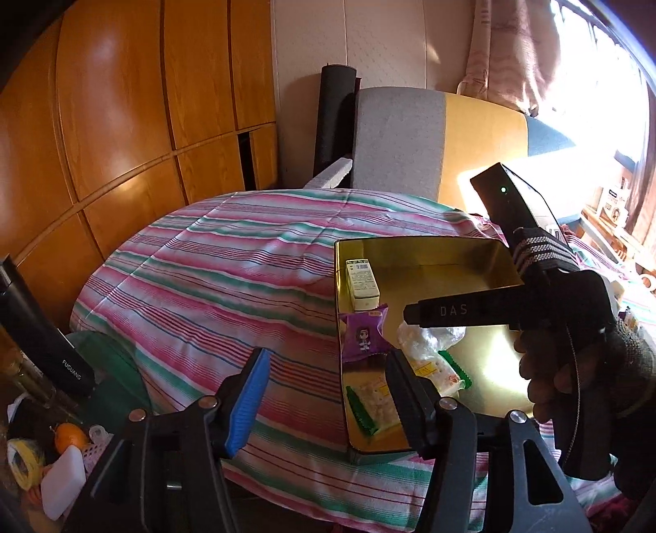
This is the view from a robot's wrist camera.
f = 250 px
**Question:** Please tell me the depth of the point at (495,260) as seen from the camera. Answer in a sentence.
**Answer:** Seen from the camera, the point at (495,260) lies at a depth of 34.9 cm.

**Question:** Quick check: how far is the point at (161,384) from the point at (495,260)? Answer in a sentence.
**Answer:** distance from the point at (161,384) to the point at (495,260) is roughly 51.1 cm

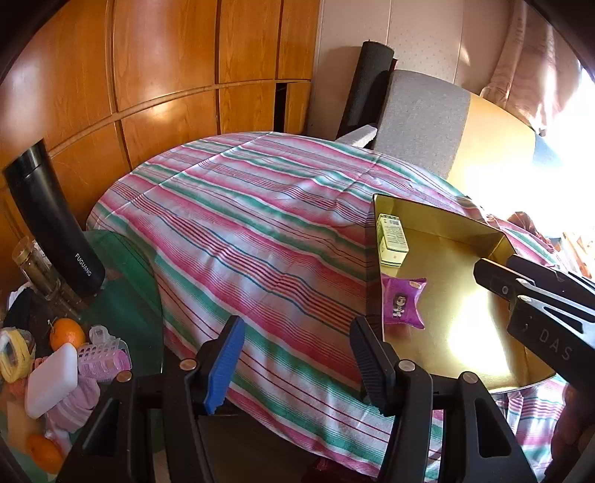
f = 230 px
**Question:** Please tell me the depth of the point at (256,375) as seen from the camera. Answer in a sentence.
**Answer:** Seen from the camera, the point at (256,375) lies at a depth of 18.4 cm.

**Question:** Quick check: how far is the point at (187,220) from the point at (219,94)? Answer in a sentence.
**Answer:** distance from the point at (187,220) to the point at (219,94) is roughly 64.7 cm

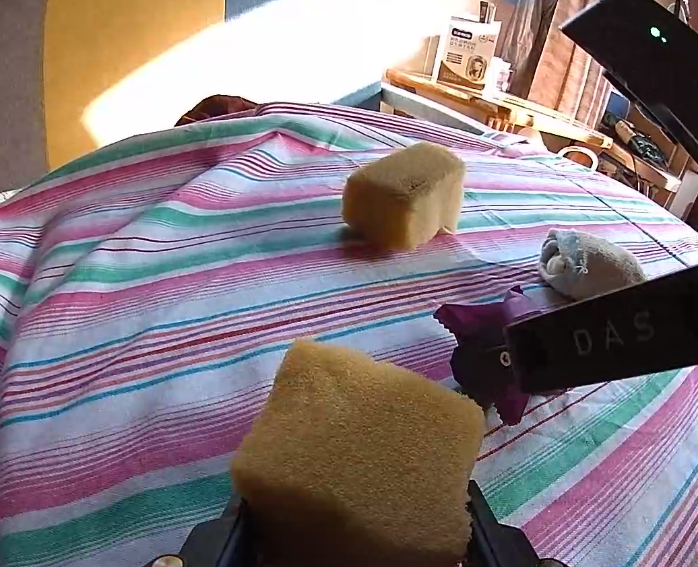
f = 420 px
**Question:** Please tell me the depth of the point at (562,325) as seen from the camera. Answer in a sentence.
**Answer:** Seen from the camera, the point at (562,325) lies at a depth of 8.5 cm.

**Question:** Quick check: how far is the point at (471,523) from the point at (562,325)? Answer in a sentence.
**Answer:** distance from the point at (471,523) to the point at (562,325) is roughly 5.0 cm

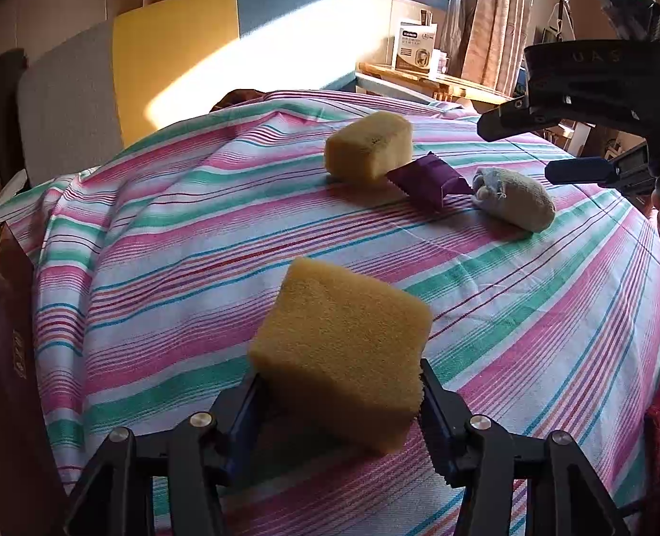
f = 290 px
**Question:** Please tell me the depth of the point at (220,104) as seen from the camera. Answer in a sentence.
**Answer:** Seen from the camera, the point at (220,104) lies at a depth of 51.6 cm.

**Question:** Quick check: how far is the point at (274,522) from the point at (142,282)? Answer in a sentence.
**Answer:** distance from the point at (274,522) to the point at (142,282) is roughly 14.6 cm

